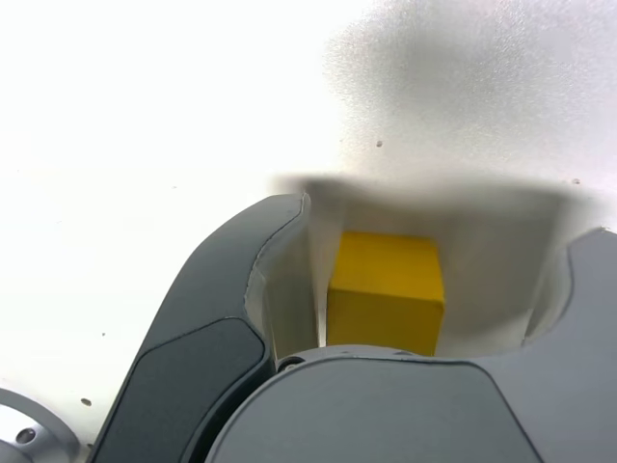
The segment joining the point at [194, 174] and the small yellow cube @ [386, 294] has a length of 10 centimetres.
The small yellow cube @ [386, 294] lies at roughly 12 centimetres from the camera.
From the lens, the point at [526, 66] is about 12 centimetres away.
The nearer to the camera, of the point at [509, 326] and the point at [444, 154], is the point at [444, 154].
